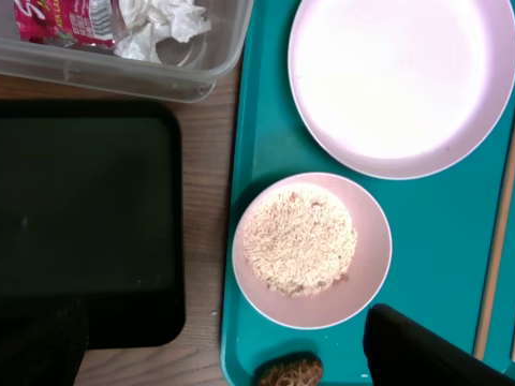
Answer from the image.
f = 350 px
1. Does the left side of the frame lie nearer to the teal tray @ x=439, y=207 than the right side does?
No.
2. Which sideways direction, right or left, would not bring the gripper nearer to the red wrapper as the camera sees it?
Right.
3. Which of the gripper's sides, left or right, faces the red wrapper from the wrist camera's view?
Left.
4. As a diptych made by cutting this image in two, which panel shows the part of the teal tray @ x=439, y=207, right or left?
Right.
